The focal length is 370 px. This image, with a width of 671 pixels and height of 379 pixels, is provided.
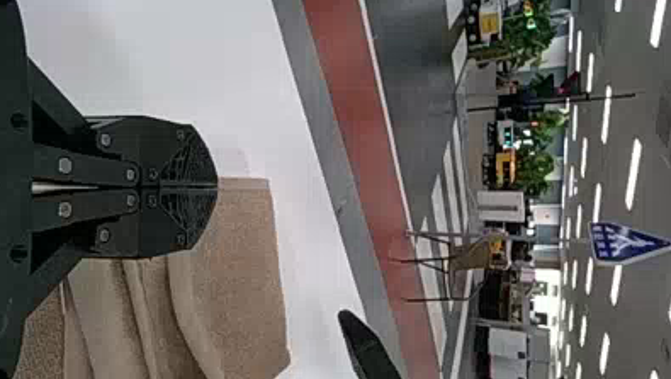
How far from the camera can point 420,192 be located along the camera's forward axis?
430.0 centimetres

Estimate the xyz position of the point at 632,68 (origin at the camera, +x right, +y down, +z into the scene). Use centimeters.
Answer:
(488.1, -198.1, 590.3)

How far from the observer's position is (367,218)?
111.03 inches

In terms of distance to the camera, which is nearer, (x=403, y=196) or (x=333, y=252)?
(x=333, y=252)

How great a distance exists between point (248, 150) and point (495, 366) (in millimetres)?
9128

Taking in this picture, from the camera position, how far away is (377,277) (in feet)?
9.843

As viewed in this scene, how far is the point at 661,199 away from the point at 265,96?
6.132 metres

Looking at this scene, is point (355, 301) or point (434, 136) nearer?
point (355, 301)

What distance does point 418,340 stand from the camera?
413.8 cm

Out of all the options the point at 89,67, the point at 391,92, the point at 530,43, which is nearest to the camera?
the point at 89,67

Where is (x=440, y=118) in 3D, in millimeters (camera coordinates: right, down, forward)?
(1554, -1052, 5395)

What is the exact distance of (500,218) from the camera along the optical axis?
7506 mm

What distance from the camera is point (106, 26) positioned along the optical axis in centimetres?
24.6

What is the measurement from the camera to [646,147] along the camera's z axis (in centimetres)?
527.9

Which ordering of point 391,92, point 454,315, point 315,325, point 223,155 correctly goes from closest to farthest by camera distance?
point 223,155, point 315,325, point 391,92, point 454,315

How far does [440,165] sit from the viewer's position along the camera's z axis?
17.449 feet

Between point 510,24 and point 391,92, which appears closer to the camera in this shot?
point 391,92

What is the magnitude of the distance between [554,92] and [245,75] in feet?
22.221

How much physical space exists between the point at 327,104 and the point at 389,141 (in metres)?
1.197

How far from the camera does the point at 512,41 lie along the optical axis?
8.045 meters

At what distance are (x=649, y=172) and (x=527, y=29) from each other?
438.5 centimetres

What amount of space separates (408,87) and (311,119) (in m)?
2.131

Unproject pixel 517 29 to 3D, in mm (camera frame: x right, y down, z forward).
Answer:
(4163, -3658, 8284)
